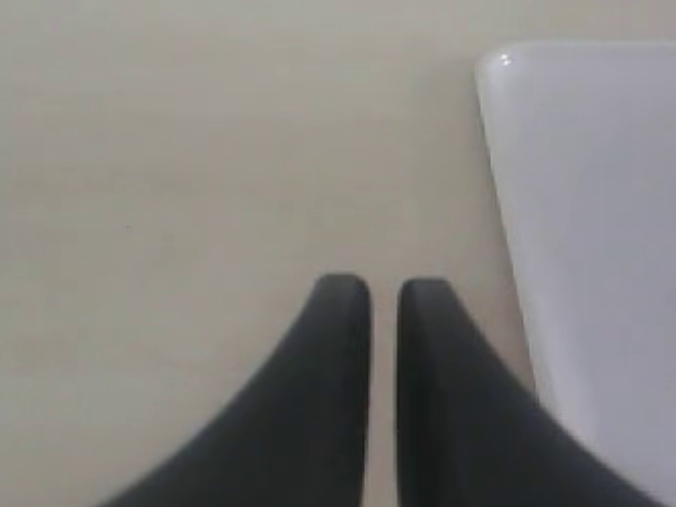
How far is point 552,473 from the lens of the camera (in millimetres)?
77

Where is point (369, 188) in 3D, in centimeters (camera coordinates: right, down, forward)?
(1.3, -2.7, 41.7)

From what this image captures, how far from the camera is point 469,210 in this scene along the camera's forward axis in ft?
1.33

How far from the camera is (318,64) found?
48.8cm

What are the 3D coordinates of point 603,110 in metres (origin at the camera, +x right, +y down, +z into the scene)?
(0.123, -0.066, 0.455)

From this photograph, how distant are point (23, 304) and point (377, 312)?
28.6 cm

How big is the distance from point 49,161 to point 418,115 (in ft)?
0.53

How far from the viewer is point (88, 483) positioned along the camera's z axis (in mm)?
318

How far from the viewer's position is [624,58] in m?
0.48

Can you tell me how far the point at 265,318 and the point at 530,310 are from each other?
0.312 feet

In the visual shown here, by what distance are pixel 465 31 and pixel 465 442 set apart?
452 millimetres

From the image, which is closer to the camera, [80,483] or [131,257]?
[80,483]

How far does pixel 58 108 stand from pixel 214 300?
0.15 metres

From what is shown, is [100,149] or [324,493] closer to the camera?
[324,493]

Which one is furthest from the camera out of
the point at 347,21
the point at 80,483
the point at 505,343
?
the point at 347,21

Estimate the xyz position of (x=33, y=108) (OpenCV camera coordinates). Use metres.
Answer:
(-0.138, -0.066, 0.460)

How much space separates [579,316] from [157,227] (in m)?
0.17

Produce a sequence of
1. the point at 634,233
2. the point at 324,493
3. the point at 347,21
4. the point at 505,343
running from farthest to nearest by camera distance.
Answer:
the point at 347,21 → the point at 634,233 → the point at 505,343 → the point at 324,493

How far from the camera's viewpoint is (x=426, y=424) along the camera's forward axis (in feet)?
0.28

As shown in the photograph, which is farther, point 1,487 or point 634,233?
point 634,233

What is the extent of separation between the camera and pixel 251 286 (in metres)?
0.38

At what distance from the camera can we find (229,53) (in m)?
0.49

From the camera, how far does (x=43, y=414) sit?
13.26 inches
